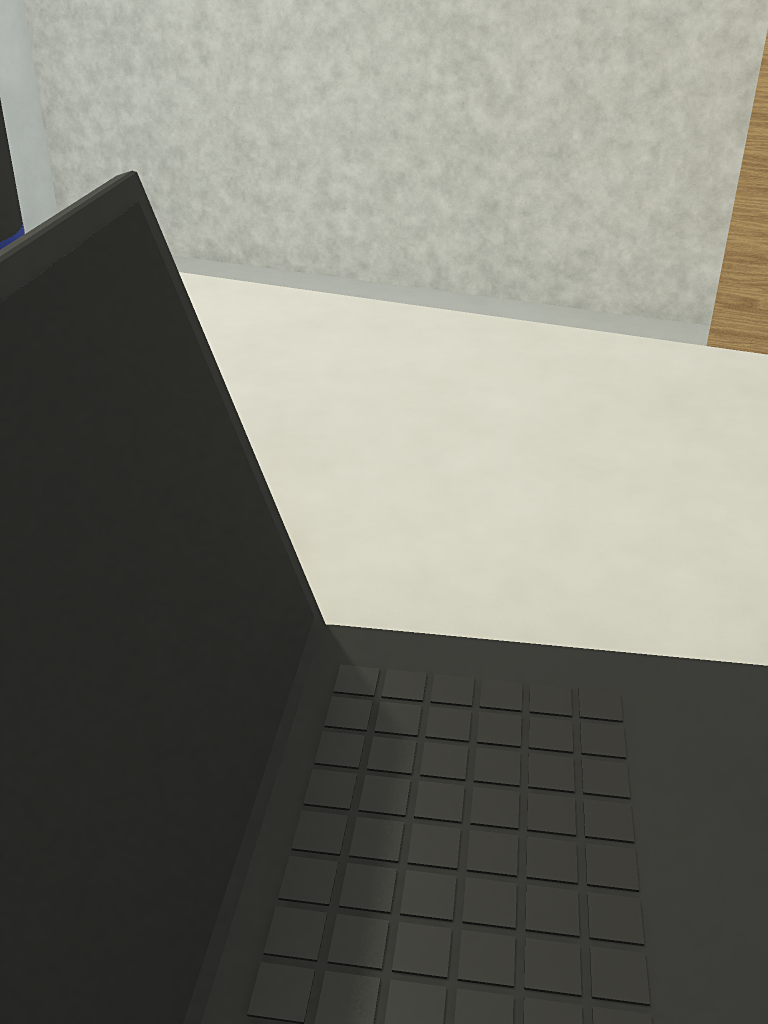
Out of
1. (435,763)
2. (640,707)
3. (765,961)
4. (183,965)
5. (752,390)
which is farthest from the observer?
(752,390)

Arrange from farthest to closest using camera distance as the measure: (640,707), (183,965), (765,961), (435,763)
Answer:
(640,707) > (435,763) > (765,961) > (183,965)

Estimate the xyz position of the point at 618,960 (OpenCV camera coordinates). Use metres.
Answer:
(0.068, 0.131, 0.289)

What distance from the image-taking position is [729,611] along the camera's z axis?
45.4 centimetres

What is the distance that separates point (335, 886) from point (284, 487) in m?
0.271

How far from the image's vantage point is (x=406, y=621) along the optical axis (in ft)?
1.460

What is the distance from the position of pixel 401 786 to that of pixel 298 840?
4.2 centimetres

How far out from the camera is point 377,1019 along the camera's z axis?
0.274 metres

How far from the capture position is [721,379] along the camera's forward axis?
0.675m

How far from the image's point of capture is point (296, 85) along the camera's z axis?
346.8 centimetres

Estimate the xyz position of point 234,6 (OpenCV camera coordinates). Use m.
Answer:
(-0.515, -1.740, 3.407)

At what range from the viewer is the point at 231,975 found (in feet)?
0.935

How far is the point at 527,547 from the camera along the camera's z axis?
0.497 metres

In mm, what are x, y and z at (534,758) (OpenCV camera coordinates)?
(54, 89, 357)

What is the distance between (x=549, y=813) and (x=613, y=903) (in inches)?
1.51

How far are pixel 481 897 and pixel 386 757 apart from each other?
6.6cm

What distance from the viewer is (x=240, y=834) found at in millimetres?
314

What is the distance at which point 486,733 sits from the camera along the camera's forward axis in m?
0.367

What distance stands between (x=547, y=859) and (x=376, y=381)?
0.405 meters

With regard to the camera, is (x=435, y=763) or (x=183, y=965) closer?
(x=183, y=965)

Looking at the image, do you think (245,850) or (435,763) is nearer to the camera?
(245,850)

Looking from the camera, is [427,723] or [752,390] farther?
[752,390]
